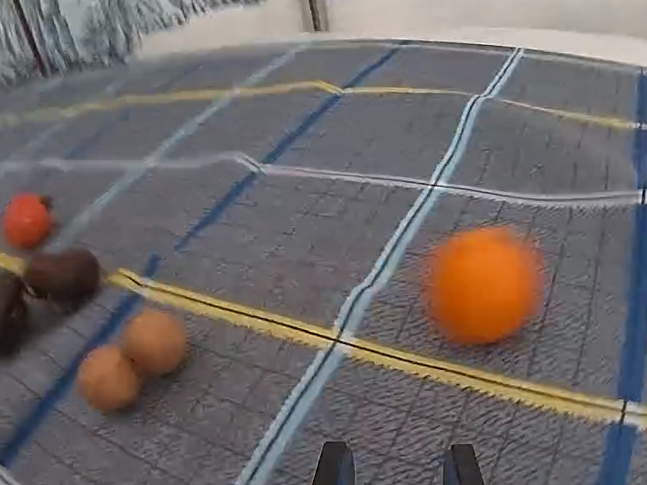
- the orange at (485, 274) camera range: 16.4 centimetres
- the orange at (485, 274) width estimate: 3.9 centimetres
